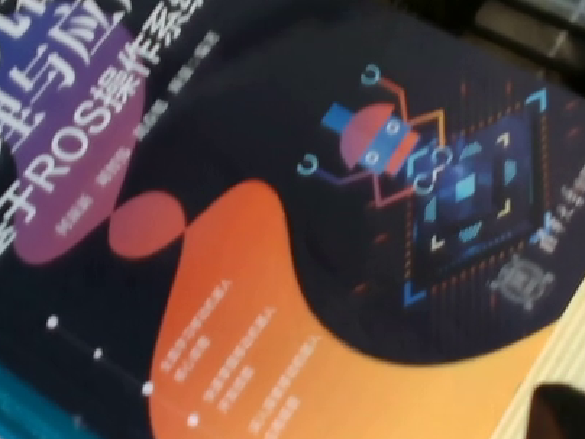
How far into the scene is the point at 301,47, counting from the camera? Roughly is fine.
0.31 m

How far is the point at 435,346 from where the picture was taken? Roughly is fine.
0.26 m

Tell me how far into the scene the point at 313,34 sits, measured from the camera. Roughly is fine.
0.31 m

